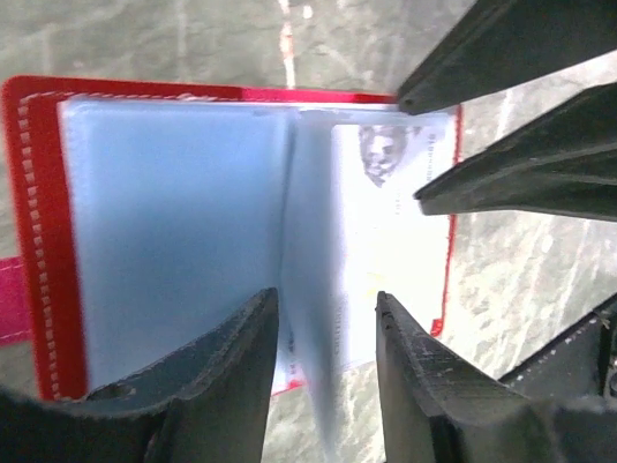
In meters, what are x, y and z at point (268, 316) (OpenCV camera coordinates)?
(-0.010, 0.021, 0.125)

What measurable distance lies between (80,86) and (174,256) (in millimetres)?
49

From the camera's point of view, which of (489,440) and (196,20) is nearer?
(489,440)

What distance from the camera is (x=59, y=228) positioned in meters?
0.13

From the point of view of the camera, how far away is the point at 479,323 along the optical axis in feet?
0.84

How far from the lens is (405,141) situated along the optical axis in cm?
17.7

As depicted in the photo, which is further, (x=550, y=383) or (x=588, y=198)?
(x=550, y=383)

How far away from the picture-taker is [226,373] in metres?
0.09

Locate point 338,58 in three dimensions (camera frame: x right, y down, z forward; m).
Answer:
(0.010, -0.057, 0.166)

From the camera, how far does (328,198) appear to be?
0.528ft

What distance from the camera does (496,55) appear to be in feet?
0.49

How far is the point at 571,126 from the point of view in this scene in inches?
4.35

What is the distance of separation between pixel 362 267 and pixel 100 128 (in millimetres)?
95

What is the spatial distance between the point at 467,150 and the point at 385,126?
0.07 m

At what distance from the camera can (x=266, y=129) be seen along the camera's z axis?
0.507ft

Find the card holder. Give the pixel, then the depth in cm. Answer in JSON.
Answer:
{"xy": [32, 193], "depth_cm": 12.1}

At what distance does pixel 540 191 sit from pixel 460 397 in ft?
0.30

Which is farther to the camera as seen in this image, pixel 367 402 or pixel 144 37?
pixel 367 402
